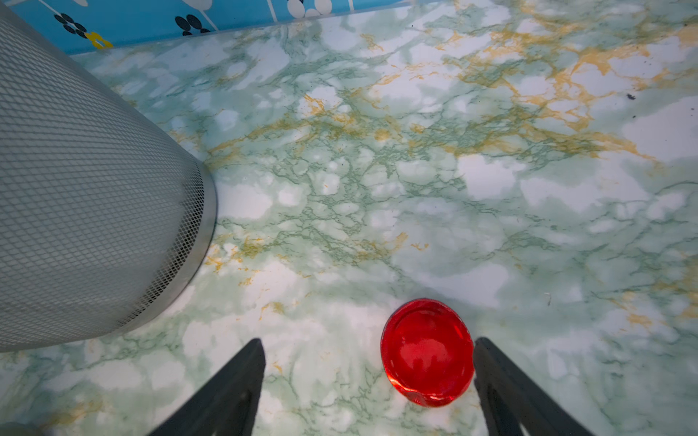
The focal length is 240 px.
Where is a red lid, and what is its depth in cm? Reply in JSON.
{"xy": [425, 341], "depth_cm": 16.4}
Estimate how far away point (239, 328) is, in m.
0.20
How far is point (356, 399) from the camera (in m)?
0.17
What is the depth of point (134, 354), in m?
0.21
